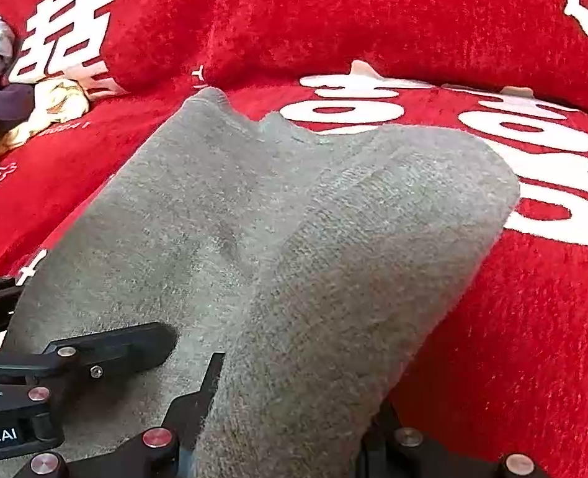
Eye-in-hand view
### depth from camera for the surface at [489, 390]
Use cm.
Depth: 14.9 centimeters.

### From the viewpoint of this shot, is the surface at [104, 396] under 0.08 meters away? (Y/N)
N

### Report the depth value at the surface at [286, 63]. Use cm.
Around 46.2 centimeters.

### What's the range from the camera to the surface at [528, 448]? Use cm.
The depth is 12.6 centimeters.

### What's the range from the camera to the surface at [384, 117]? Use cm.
Approximately 36.2 centimeters.

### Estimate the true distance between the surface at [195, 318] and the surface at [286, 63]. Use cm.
The distance is about 41.2 centimeters.

